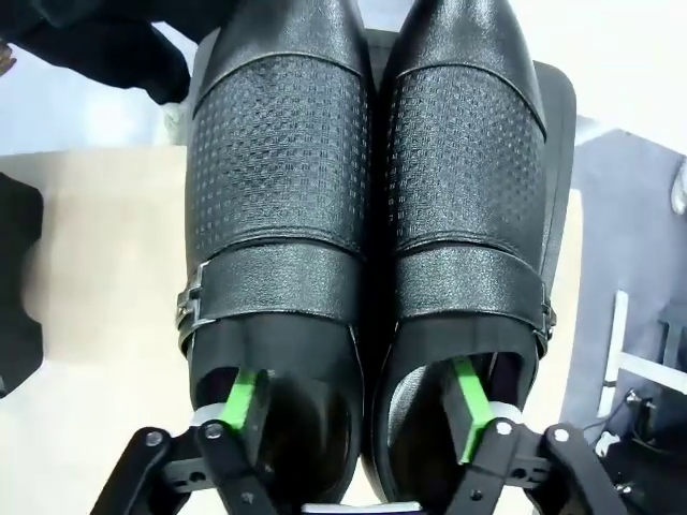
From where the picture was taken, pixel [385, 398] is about 117 millimeters away.
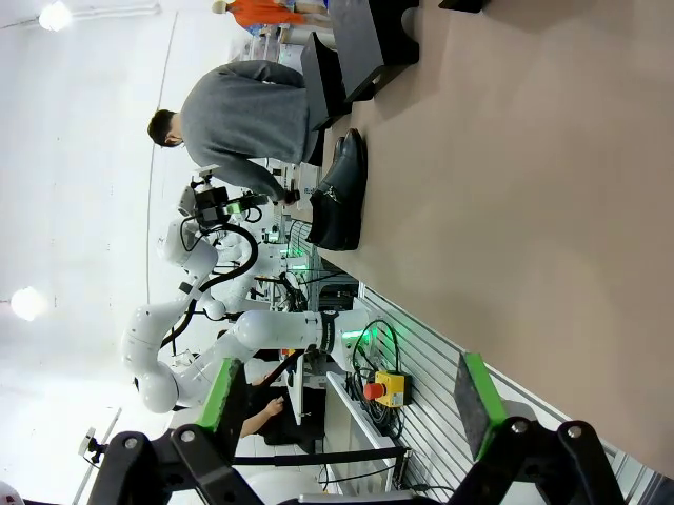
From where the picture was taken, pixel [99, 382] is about 3746 millimeters away.
